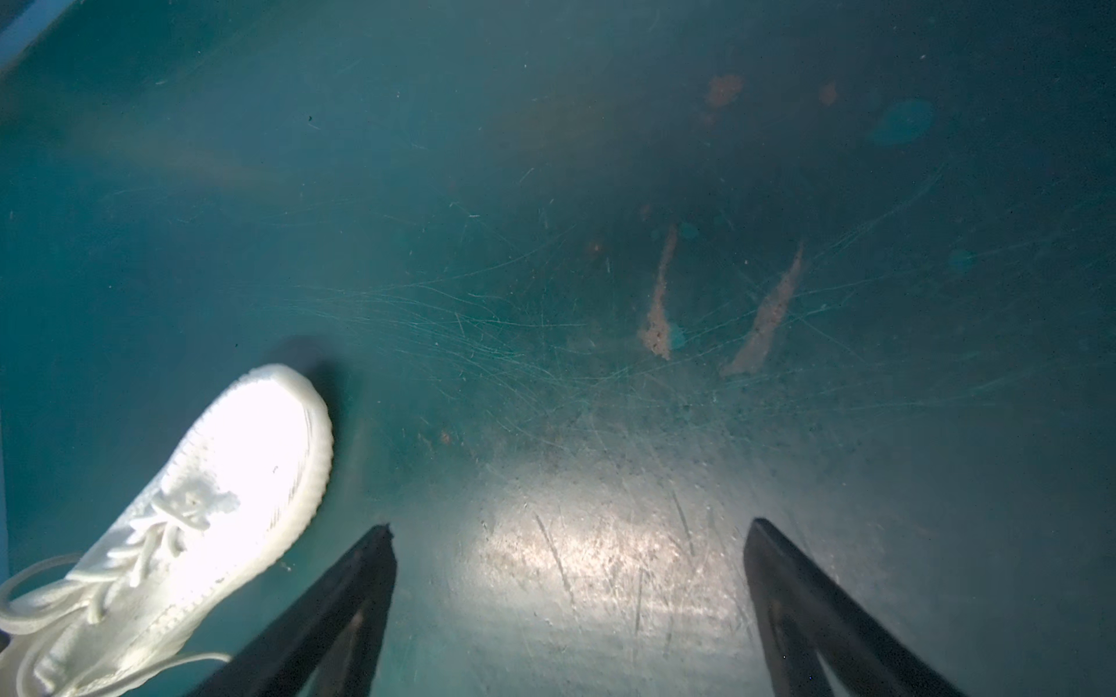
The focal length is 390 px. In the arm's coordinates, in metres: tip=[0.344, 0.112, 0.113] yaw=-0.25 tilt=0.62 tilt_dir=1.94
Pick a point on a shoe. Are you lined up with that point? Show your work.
Shoe: at (211, 482)
Going straight down, the gripper lands at: (637, 437)
Error right in the image ≈ -0.246 m
Error up in the image ≈ -0.037 m
Image right, in the arm's axes = (cos(yaw), sin(yaw)) = (cos(-0.25), sin(-0.25)) = (0.969, -0.247)
Image up, in the arm's axes = (-sin(yaw), cos(yaw)) = (0.247, 0.969)
Move = error right × image right + error up × image up = -0.246 × (0.969, -0.247) + (-0.037) × (0.247, 0.969) = (-0.248, 0.025) m
Target = tip + move = (0.344, 0.112) + (-0.248, 0.025) = (0.096, 0.137) m
Length of the move = √((-0.248)² + 0.025²) = 0.249 m
Lined up (within 0.02 m)? 0.249 ≥ 0.02, so no
